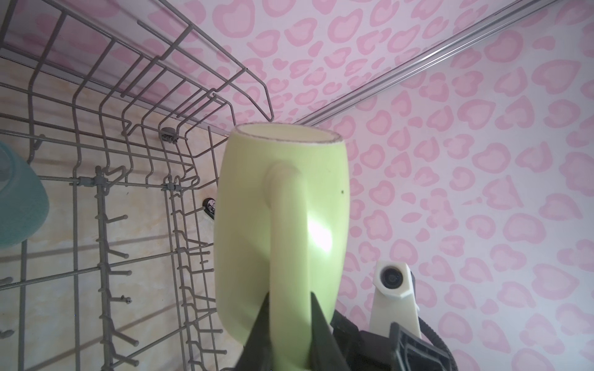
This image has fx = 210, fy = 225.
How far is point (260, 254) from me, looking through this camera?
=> I'd say 9.2 cm.
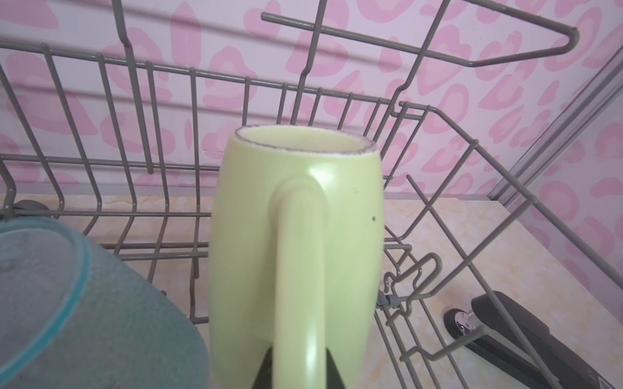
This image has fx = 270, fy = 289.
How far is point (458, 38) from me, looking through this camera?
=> I'd say 34.6 cm.
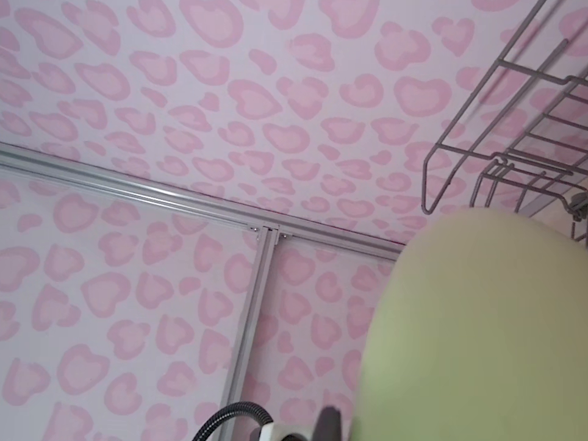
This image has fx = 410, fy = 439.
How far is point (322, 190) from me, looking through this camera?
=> I'd say 73.9 cm.
